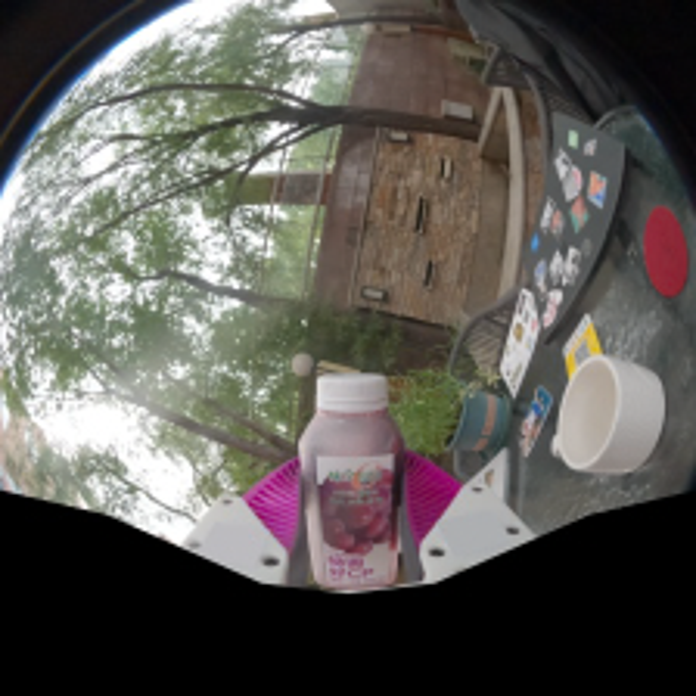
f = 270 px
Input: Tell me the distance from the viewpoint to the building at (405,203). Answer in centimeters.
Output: 299.9 centimeters.
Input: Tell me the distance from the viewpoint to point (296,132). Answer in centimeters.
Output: 290.3 centimeters.
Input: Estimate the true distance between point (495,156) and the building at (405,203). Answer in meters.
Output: 1.427 meters.
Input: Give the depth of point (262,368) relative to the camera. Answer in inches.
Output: 127.7 inches.
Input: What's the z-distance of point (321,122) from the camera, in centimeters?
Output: 280.7 centimeters.
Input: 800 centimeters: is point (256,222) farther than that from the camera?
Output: Nope.
